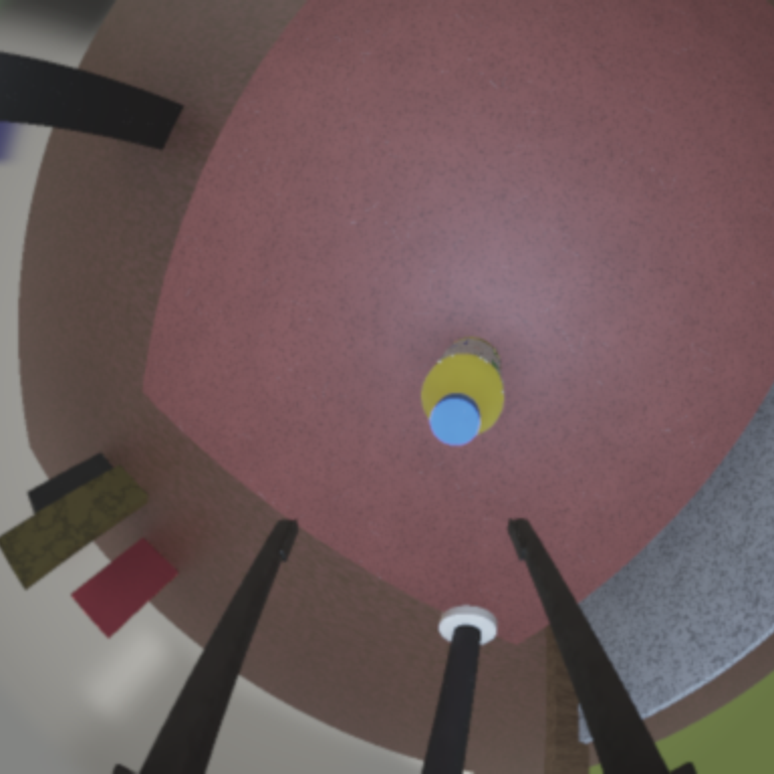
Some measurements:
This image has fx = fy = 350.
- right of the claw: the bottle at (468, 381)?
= Yes.
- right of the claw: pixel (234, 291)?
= No.
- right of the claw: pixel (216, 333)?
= No.
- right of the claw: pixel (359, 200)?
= No.
